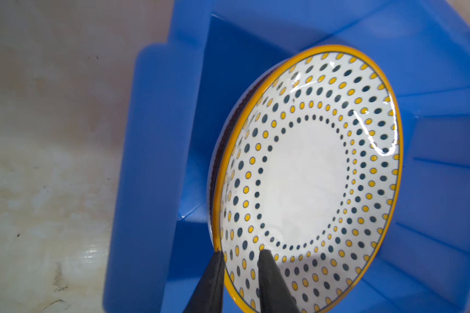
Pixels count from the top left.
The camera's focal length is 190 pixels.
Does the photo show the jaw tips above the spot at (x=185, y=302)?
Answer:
Yes.
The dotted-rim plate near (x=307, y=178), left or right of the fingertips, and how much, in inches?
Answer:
Best guess: 2.8 in to the right.
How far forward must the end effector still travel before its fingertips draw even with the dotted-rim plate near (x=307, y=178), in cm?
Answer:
Still 9.4 cm.
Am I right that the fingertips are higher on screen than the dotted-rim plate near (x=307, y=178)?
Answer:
No.
